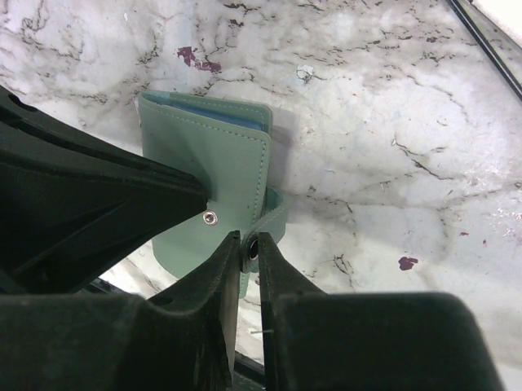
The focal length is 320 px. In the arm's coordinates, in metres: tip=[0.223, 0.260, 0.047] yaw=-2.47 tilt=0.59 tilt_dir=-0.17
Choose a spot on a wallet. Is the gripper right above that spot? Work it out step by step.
Wallet: at (213, 138)
Going straight down, the gripper lands at: (266, 222)
Error right in the picture ≈ -0.023 m
Error up in the picture ≈ 0.044 m
Picture right, in the arm's axes = (cos(yaw), sin(yaw)) = (cos(-2.47), sin(-2.47)) = (-0.783, -0.622)
Picture up, in the arm's axes = (-sin(yaw), cos(yaw)) = (0.622, -0.783)
Move = error right · picture right + error up · picture up = -0.023 · (-0.783, -0.622) + 0.044 · (0.622, -0.783) = (0.045, -0.020) m
New position = tip + move = (0.223, 0.260) + (0.045, -0.020) = (0.268, 0.240) m
Length of the move = √(0.045² + (-0.020)²) = 0.049 m
Lined up (within 0.02 m)? 0.049 ≥ 0.02, so no
